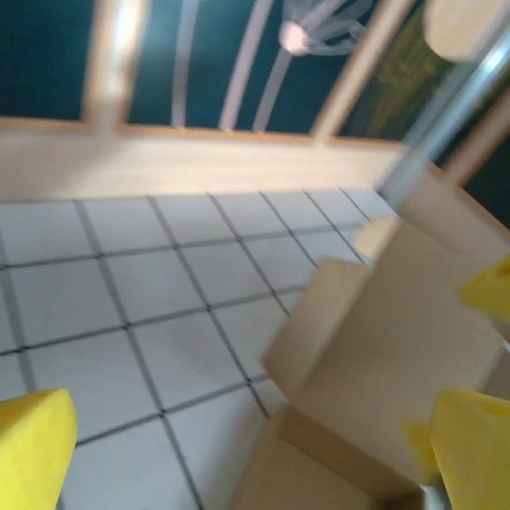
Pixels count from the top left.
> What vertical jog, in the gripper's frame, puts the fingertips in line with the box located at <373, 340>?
169 millimetres down
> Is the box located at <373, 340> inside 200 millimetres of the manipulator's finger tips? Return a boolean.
False
